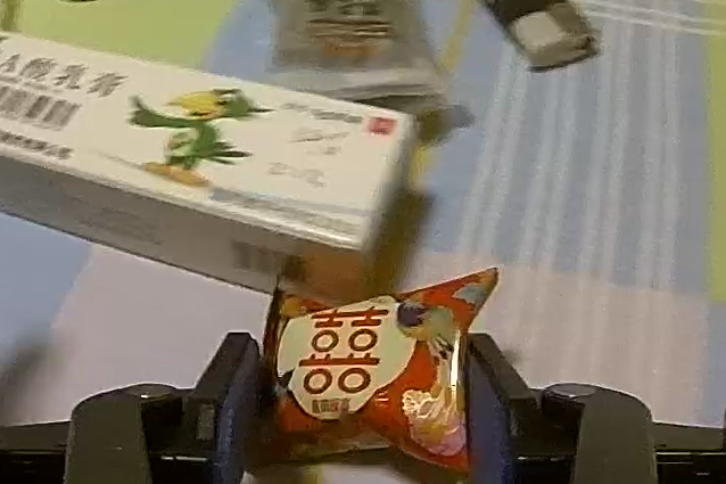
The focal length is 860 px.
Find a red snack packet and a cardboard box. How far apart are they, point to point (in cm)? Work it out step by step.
Red snack packet: pixel (369, 371), depth: about 13.7 cm
Cardboard box: pixel (223, 177), depth: about 18.1 cm
Offset across the image: about 4.3 cm
Depth offset = 18.1 - 13.7 = 4.4 cm
Total distance = sqrt(offset across the image^2 + depth offset^2) = sqrt(4.3^2 + 4.4^2) = 6.2 cm
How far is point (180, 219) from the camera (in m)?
0.181
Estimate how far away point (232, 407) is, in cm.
10.6
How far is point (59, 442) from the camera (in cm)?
8.9
